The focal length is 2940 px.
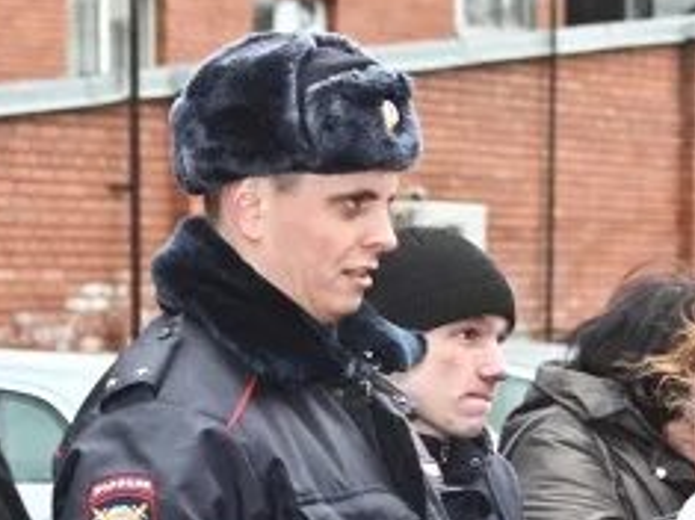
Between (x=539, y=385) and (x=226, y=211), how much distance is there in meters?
1.90

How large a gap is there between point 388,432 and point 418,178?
1973cm

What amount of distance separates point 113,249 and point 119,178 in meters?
0.52

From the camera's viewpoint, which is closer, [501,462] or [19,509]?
[19,509]

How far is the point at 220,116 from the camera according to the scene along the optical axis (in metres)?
4.60

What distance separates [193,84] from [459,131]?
20.2 metres

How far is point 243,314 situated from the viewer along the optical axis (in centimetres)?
444

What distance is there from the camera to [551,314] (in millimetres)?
26304

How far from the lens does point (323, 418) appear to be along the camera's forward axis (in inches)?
175

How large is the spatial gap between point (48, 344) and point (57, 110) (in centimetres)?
166

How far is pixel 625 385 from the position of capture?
20.6 ft

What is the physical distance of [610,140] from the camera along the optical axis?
2681 centimetres

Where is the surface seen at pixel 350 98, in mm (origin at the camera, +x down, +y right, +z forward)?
(-252, 5, 4598)

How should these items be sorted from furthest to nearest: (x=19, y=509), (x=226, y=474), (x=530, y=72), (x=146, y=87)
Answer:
(x=530, y=72), (x=146, y=87), (x=226, y=474), (x=19, y=509)

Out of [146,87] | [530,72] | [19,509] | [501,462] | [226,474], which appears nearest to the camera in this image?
[19,509]

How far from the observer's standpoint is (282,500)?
428 cm

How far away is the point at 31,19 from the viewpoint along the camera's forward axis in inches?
979

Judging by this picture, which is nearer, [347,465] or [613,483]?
[347,465]

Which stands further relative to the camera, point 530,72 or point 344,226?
point 530,72

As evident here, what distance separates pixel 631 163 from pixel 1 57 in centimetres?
614

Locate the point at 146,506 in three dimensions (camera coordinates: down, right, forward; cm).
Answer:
(35, -29, 418)

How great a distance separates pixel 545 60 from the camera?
25744 mm

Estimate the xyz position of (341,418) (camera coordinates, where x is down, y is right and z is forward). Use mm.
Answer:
(241, -9, 4474)
